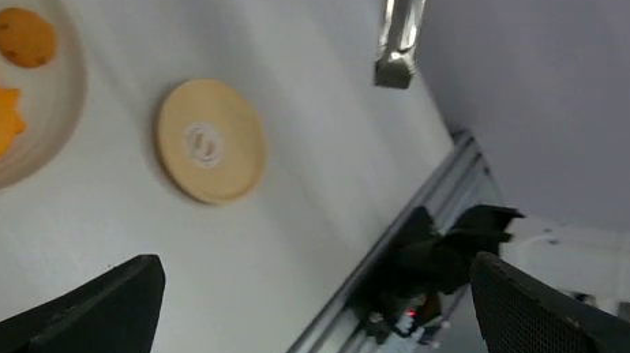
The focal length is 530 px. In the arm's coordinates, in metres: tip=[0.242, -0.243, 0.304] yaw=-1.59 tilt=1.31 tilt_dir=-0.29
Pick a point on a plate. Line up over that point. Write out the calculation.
Plate: at (212, 143)
Going straight down, the gripper lands at: (11, 329)
Gap right in the picture ≈ 0.136 m
Gap up in the picture ≈ 0.171 m
Picture right, in the arm's axes = (cos(yaw), sin(yaw)) = (cos(-1.59), sin(-1.59)) = (-0.019, -1.000)
Picture up, in the arm's axes = (-sin(yaw), cos(yaw)) = (1.000, -0.019)
Move = gap right * picture right + gap up * picture up = 0.136 * (-0.019, -1.000) + 0.171 * (1.000, -0.019) = (0.168, -0.139) m
New position = tip + move = (0.242, -0.243) + (0.168, -0.139) = (0.410, -0.382) m
Distance to move = sqrt(0.168^2 + (-0.139)^2) = 0.218 m
Already lined up (within 0.02 m)? 0.218 >= 0.02, so no
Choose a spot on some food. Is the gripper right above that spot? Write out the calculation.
Food: at (23, 37)
Going straight down, the gripper lands at: (11, 329)
Gap right in the picture ≈ -0.031 m (measured parallel to the ground, though from here the point appears right of the landing spot)
Gap up in the picture ≈ 0.200 m
Picture right, in the arm's axes = (cos(yaw), sin(yaw)) = (cos(-1.59), sin(-1.59)) = (-0.019, -1.000)
Picture up, in the arm's axes = (-sin(yaw), cos(yaw)) = (1.000, -0.019)
Move = gap right * picture right + gap up * picture up = -0.031 * (-0.019, -1.000) + 0.200 * (1.000, -0.019) = (0.201, 0.027) m
New position = tip + move = (0.242, -0.243) + (0.201, 0.027) = (0.443, -0.216) m
Distance to move = sqrt(0.201^2 + 0.027^2) = 0.203 m
Lined up (within 0.02 m)? 0.203 >= 0.02, so no
